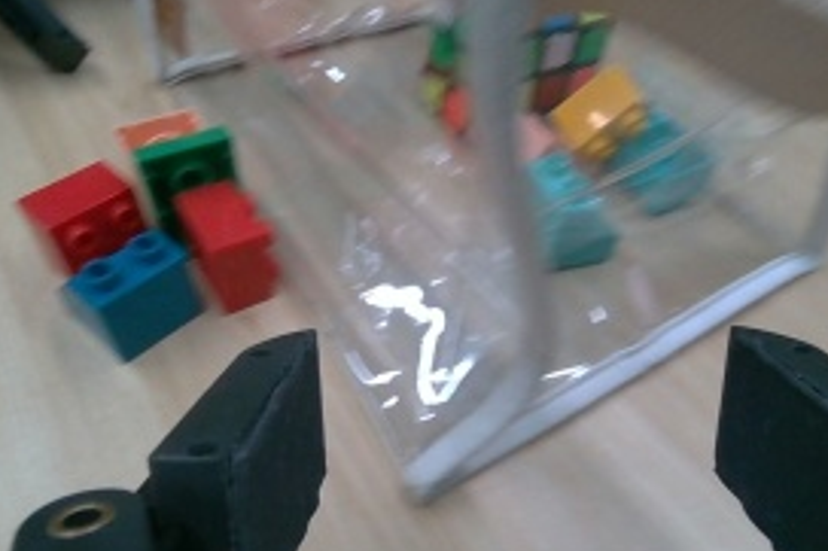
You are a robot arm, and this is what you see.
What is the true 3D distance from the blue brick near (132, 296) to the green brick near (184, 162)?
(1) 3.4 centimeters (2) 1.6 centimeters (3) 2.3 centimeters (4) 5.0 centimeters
4
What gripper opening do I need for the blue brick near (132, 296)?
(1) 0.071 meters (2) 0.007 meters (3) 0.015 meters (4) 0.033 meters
4
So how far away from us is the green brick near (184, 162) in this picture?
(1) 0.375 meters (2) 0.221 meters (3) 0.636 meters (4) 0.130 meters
2
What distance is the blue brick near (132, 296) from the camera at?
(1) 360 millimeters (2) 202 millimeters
2
